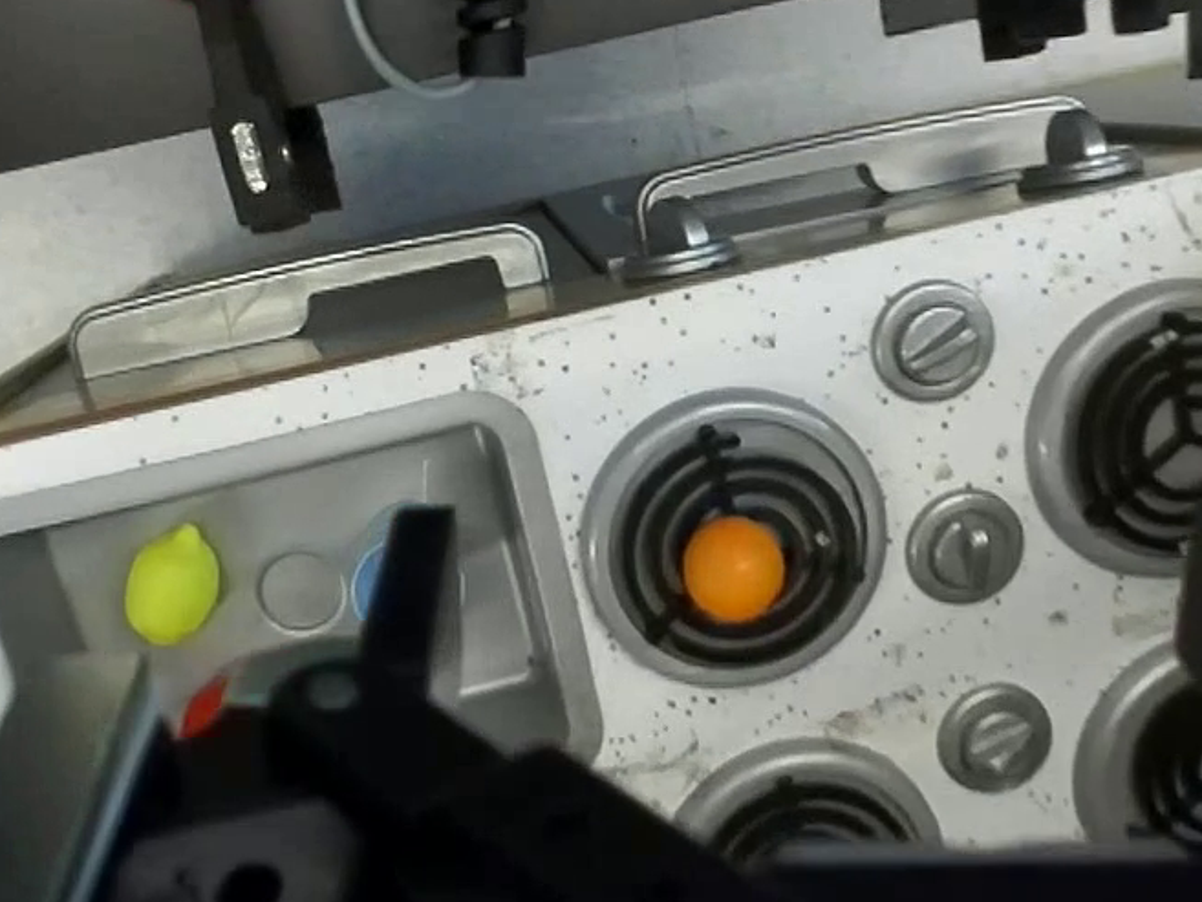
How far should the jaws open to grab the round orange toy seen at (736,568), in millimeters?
44mm
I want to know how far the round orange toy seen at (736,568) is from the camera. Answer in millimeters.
568mm
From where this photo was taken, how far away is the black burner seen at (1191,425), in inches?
23.3in
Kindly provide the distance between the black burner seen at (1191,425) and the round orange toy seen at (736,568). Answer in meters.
0.213m
